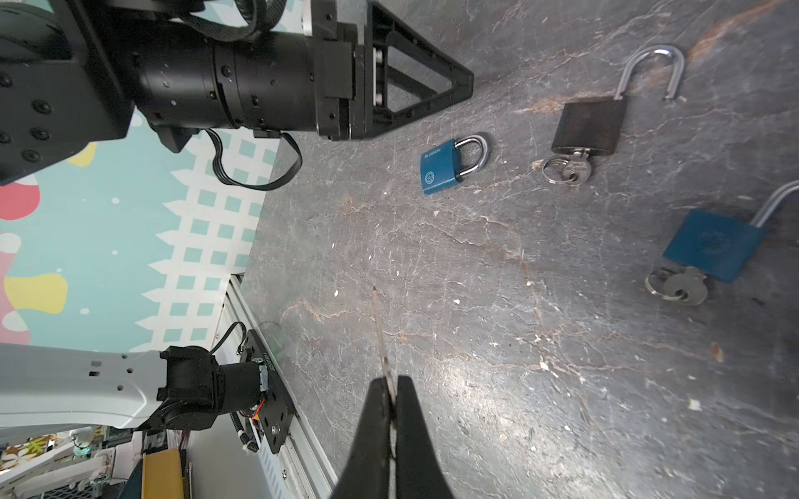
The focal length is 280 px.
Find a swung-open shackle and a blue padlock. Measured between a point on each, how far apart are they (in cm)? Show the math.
Swung-open shackle: pixel (670, 50), depth ≈ 15.3 cm
Blue padlock: pixel (442, 170), depth ≈ 24.1 cm
Difference across the image ≈ 11.7 cm
Depth difference = 24.1 - 15.3 = 8.8 cm
Straight-line distance = sqrt(difference across the image^2 + depth difference^2) = sqrt(11.7^2 + 8.8^2) = 14.6 cm
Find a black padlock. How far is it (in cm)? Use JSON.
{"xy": [589, 127], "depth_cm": 16.8}
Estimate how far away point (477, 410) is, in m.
0.201
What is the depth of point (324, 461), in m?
0.316
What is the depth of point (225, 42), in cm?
16.2
